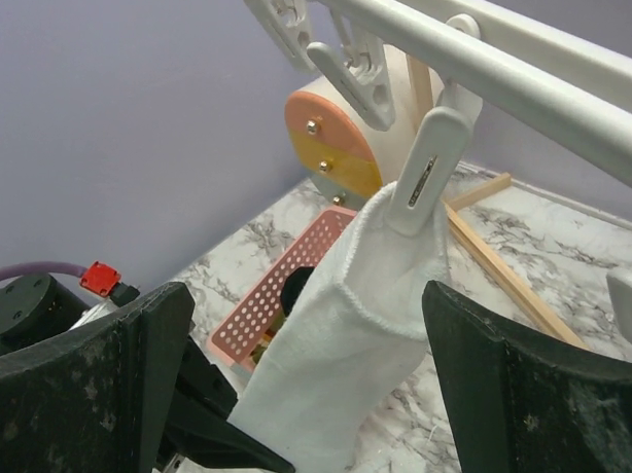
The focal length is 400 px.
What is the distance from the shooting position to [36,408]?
69 millimetres

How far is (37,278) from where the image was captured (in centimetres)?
29.0

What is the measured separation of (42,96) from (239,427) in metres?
0.580

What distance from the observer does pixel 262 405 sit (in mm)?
254

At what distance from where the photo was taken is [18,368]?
0.235ft

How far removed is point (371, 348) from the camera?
208 mm

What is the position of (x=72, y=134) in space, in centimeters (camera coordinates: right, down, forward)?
(-38.4, -16.2, 63.5)

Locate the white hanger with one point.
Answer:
[523,60]

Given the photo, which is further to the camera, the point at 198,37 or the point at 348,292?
the point at 198,37

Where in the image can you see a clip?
(424, 175)

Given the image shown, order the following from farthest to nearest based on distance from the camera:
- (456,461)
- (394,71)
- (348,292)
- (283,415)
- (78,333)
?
(394,71), (456,461), (283,415), (348,292), (78,333)

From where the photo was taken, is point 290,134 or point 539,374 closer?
point 539,374

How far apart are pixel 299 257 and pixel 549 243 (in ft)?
1.235

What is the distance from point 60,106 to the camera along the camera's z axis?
0.611 meters

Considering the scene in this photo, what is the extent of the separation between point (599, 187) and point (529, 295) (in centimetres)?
22.9

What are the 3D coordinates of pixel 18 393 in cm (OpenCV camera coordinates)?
(-4.9, 2.6, 6.5)

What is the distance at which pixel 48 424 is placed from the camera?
7.2 cm

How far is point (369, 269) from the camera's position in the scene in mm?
195

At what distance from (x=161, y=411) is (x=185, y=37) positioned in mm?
698
